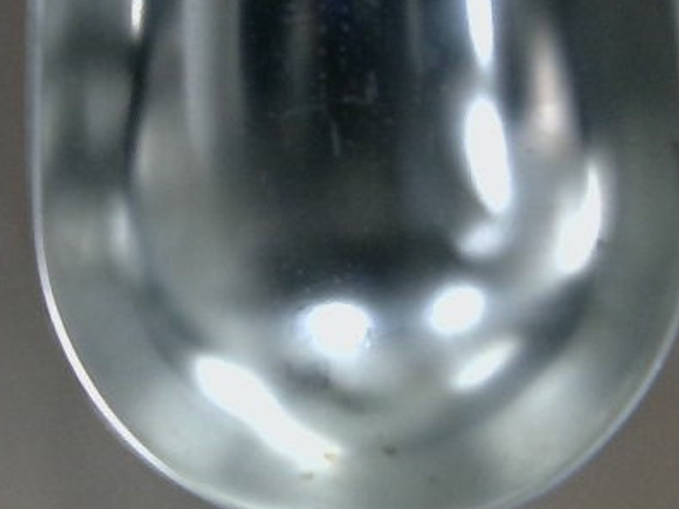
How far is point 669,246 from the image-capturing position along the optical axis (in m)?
0.149

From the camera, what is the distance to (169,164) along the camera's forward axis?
0.139 m

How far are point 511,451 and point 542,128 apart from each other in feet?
0.186

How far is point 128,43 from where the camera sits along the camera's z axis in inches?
5.35

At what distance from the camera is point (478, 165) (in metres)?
0.144

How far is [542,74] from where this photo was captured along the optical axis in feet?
0.470

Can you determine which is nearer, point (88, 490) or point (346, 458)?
point (346, 458)

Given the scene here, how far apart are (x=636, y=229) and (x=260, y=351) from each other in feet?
0.233

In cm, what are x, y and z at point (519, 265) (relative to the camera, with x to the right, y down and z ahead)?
(3.2, 0.2, 14.5)

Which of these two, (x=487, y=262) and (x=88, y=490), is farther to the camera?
(x=88, y=490)

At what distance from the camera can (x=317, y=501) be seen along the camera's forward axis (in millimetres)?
129

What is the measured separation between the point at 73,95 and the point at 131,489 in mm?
98

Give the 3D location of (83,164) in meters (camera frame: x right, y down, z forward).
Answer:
(-0.045, -0.016, 0.138)

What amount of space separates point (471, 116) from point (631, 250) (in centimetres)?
3.8

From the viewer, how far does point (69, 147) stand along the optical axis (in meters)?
0.137

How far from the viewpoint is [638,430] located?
0.633 ft

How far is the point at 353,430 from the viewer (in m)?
0.136

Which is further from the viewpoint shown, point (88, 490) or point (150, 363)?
point (88, 490)

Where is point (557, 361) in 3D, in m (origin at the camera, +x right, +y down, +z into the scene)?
(0.038, 0.019, 0.143)

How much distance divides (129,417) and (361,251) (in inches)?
1.95

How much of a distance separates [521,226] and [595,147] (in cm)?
1.9
